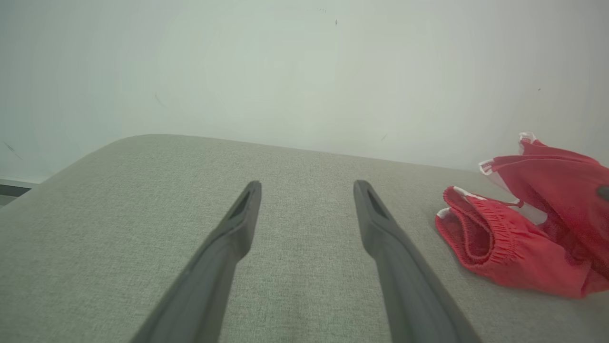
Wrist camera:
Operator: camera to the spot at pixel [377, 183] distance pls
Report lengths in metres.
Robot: 0.370 m from the camera.
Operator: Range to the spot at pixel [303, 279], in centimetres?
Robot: Roughly 21.1 cm.
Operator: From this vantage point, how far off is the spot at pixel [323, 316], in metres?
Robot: The camera is 0.189 m from the spot at pixel [323, 316].
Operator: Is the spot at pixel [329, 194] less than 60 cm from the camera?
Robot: Yes
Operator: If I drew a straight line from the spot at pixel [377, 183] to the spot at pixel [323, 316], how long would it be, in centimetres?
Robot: I get 23.5 cm.
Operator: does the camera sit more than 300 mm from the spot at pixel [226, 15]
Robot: Yes
